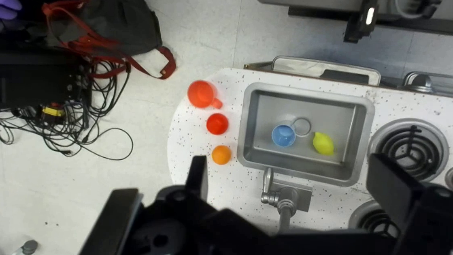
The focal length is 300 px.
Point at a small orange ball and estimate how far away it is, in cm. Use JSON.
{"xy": [221, 155], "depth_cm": 62.3}
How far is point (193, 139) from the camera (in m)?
0.676
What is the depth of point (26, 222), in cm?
168.8
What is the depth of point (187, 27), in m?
1.199
